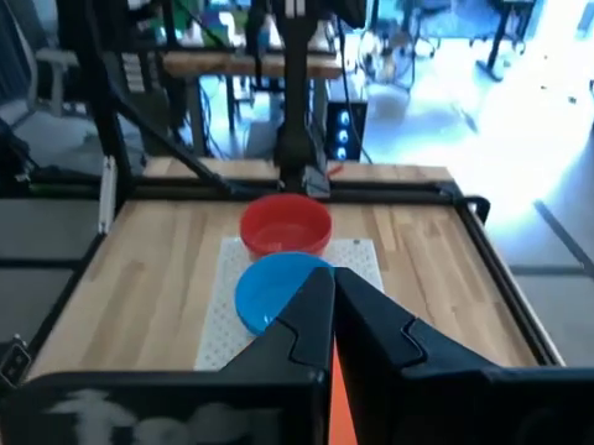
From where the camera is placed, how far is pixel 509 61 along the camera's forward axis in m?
4.792

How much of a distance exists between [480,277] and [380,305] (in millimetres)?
716

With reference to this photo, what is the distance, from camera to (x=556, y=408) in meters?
0.035

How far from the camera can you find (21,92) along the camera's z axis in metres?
3.276

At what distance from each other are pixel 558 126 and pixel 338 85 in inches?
84.80

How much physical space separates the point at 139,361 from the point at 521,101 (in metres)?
4.282

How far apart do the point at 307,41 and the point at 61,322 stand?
0.598 m

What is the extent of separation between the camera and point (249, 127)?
3.114 m

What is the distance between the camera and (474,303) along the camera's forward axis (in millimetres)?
670

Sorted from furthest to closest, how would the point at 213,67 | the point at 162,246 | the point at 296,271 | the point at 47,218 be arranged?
the point at 47,218
the point at 213,67
the point at 162,246
the point at 296,271

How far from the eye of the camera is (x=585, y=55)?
15.154 feet

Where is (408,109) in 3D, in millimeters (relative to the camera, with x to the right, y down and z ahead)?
(1008, -1019, 3600)

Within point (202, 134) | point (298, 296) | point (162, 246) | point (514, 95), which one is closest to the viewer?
point (298, 296)

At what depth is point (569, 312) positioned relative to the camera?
173.7 cm

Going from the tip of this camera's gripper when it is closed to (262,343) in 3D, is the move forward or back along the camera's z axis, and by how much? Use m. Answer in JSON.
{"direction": "back", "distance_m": 0.042}

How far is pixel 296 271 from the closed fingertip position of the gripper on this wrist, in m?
0.371

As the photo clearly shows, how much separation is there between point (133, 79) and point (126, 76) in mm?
29

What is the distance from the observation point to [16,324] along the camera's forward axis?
163.3 cm

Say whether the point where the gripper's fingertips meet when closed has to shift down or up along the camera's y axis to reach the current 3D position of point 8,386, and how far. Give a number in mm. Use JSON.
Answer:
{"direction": "down", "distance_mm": 189}

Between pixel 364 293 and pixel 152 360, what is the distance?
1.841ft

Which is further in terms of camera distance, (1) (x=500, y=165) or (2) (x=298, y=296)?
(1) (x=500, y=165)

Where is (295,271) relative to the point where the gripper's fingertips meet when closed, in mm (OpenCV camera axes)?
(-15, 40, 369)

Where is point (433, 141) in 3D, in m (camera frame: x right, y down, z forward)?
(1.059, -0.628, 3.097)

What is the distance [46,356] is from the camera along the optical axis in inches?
22.56

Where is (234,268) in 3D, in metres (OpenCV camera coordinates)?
(-0.082, 0.061, 0.532)

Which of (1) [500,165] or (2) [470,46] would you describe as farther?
(2) [470,46]

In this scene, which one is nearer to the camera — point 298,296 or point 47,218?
point 298,296
